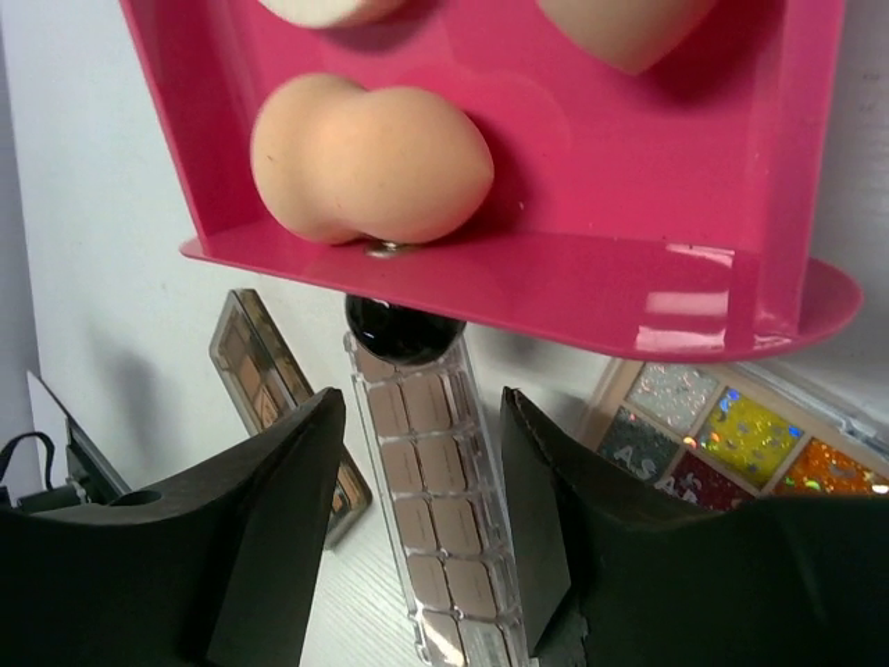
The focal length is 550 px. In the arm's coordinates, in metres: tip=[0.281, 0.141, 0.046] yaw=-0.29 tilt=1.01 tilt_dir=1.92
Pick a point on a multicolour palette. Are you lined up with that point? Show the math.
Multicolour palette: at (709, 434)
Spot straight below the gripper: (500, 383)
Gap right in the image ≈ 0.065 m
Gap up in the image ≈ -0.001 m
Image right, in the arm's axes = (cos(yaw), sin(yaw)) = (cos(-0.29), sin(-0.29)) = (0.958, -0.286)
Image up, in the arm's axes = (-sin(yaw), cos(yaw)) = (0.286, 0.958)
Move = gap right * image right + gap up * image up = 0.065 * (0.958, -0.286) + (-0.001) * (0.286, 0.958) = (0.062, -0.020) m
Target = tip + move = (0.281, 0.141) + (0.062, -0.020) = (0.343, 0.121) m
Length of the move = sqrt(0.062^2 + (-0.020)^2) = 0.065 m
Lined up (within 0.02 m)? 0.065 >= 0.02, so no
